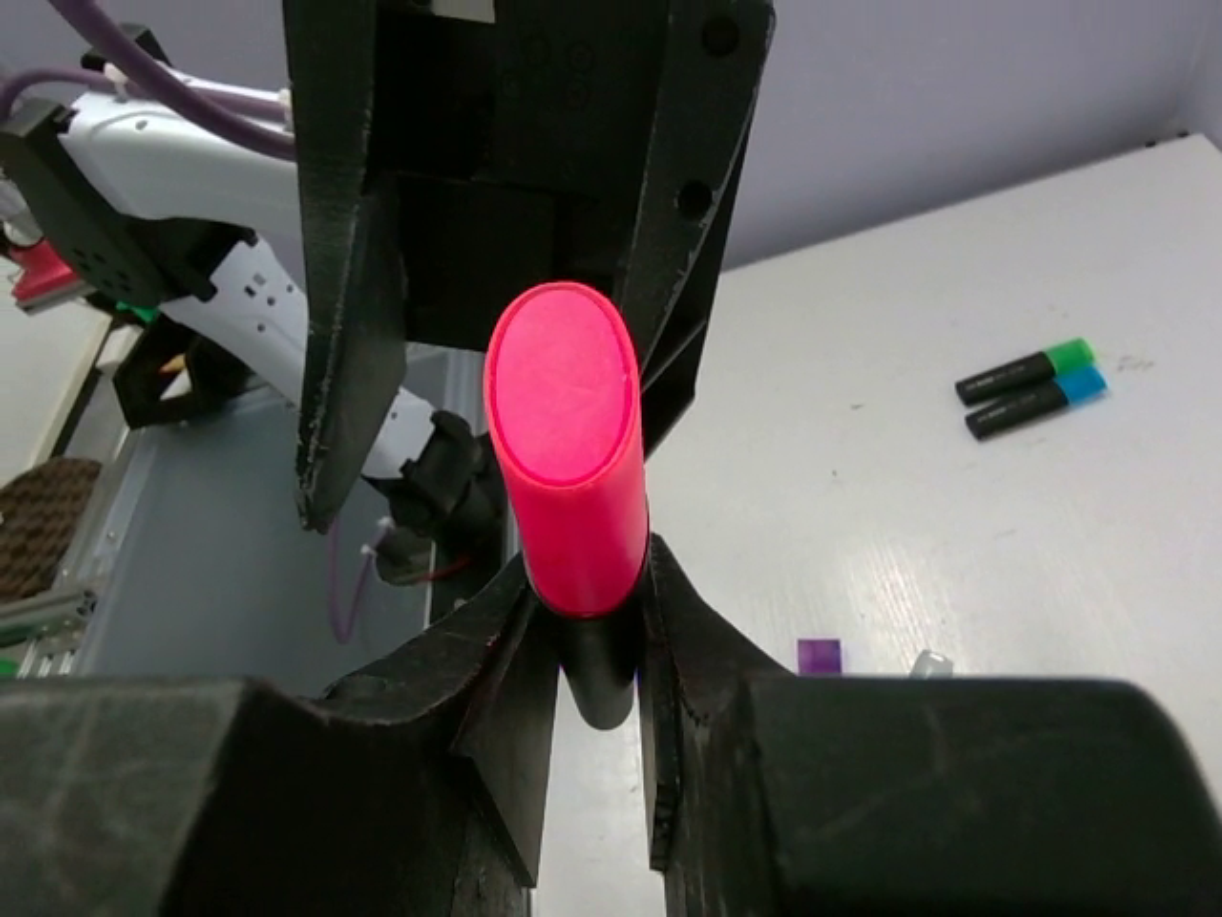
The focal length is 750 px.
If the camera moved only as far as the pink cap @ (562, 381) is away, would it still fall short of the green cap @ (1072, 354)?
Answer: yes
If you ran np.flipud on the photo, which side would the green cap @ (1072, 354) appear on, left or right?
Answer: right
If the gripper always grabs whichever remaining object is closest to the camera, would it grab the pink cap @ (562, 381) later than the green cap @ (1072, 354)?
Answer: no
